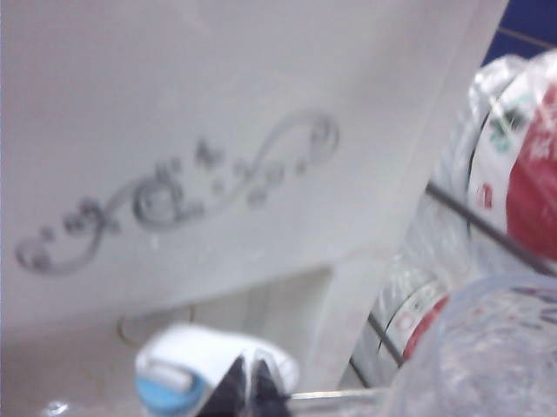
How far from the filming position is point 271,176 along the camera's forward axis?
0.107m

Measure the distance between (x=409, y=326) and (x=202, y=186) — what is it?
478mm

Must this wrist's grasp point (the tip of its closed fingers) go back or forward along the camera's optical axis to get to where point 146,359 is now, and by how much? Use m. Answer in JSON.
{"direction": "forward", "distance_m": 0.034}

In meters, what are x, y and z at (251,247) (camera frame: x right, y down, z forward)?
(-0.010, 0.011, 0.118)

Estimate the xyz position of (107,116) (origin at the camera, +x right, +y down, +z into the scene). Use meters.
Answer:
(-0.036, -0.019, 0.081)

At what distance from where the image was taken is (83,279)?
10.0 centimetres

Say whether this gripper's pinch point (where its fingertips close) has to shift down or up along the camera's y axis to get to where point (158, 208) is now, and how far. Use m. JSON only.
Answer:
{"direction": "up", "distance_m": 0.038}

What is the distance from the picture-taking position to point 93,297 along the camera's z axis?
104 mm

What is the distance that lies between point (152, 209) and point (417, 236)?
36.7 centimetres

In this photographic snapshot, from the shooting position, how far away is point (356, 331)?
183mm

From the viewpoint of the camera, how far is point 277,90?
0.307ft

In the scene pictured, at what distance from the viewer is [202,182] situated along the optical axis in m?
0.099

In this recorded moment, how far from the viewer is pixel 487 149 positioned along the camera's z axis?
0.354 m

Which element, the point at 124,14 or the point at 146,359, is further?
the point at 146,359

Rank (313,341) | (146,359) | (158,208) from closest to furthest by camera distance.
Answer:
(158,208) < (146,359) < (313,341)

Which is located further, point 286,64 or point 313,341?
point 313,341

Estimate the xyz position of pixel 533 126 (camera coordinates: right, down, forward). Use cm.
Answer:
(20.1, -6.8, 32.3)

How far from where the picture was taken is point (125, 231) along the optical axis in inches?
3.83

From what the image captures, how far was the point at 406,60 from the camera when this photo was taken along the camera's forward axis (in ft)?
0.345

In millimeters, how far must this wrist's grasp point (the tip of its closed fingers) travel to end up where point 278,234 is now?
40

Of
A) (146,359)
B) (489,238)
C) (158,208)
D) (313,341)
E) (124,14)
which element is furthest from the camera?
(489,238)

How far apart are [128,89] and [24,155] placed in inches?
0.96

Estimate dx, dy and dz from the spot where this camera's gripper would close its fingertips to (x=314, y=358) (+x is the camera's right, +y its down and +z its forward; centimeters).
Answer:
(2.2, 3.0, 8.6)

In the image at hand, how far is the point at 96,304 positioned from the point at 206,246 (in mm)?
32

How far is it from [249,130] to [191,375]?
0.085 meters

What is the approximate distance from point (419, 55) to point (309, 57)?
0.110 feet
